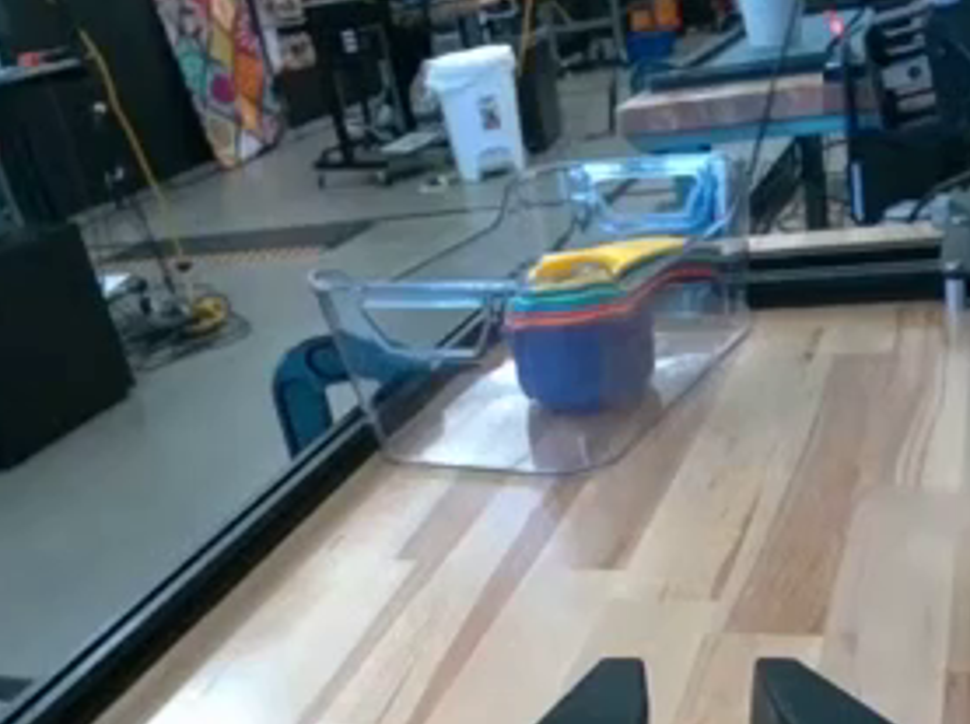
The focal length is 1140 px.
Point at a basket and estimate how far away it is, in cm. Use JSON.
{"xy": [523, 368], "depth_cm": 57.1}
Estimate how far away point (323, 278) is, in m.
0.60
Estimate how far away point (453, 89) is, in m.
4.35
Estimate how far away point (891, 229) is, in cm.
81.6
